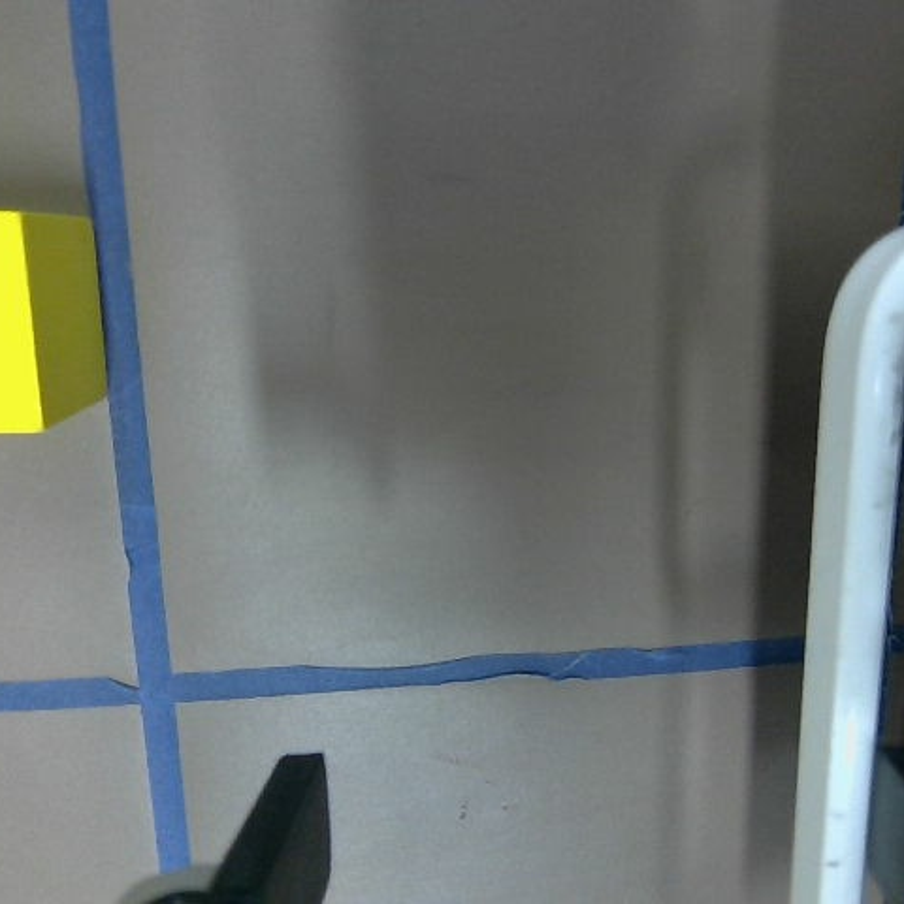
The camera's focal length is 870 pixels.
**In a mirrored copy of this image, which would be further right, the white handle or the block at pixel (8, 309)?**
The block

**Would the block at pixel (8, 309) take up less of the picture if it were relocated to the white handle's position?**
No

**Would turning the camera to the right make the white handle drift toward the edge of the frame?**
No

**Suppose the lens is sharp at the distance of the white handle. Is the block at pixel (8, 309) blurry from being behind the focus or in front of the focus?**
Behind the focus

**Would tapping the block at pixel (8, 309) from the left move it closer to the middle of the image?**
Yes

